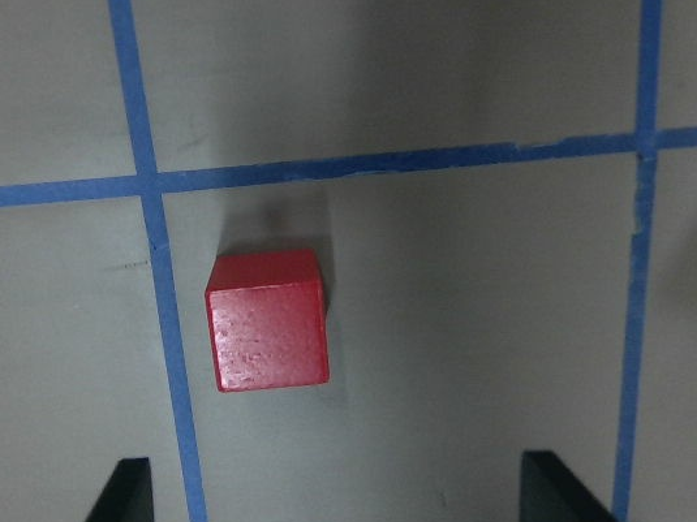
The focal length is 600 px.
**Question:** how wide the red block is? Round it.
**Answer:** Maybe 4 cm.

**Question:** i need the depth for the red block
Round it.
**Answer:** Approximately 22 cm.

